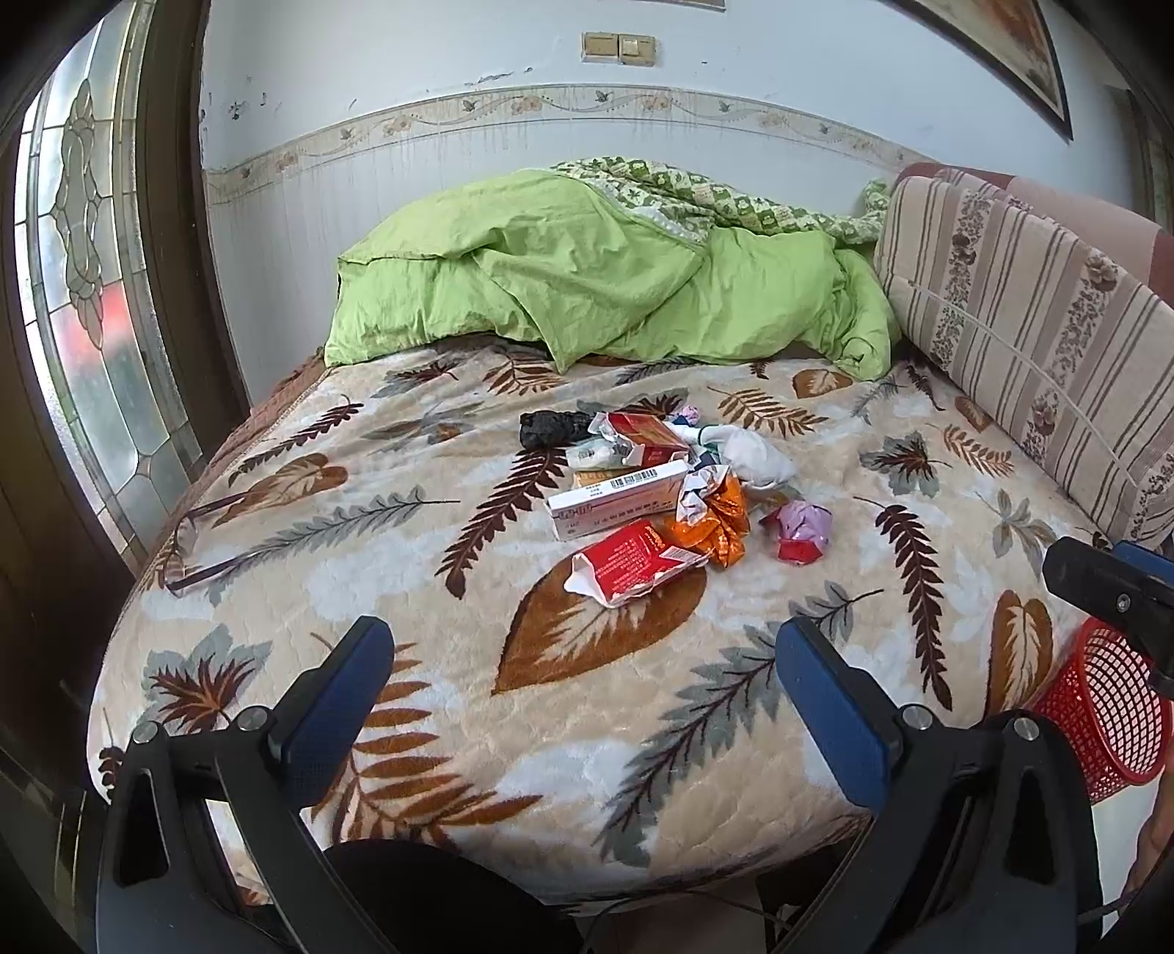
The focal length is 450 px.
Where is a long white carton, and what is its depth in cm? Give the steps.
Position in the image: (593, 508)
Edge pixels: (552, 519), (682, 482)
Span in the image = sqrt((682 - 552)^2 + (519 - 482)^2) = 135 px
Actual span: about 10.5 cm
Distance from the camera = focal length * actual span / span in the image = 450 * 10.5 / 135 = 35.0 cm
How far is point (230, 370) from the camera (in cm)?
84.5
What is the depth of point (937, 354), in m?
0.64
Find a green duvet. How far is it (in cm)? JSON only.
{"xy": [637, 260], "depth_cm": 68.4}
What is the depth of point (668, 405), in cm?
58.3
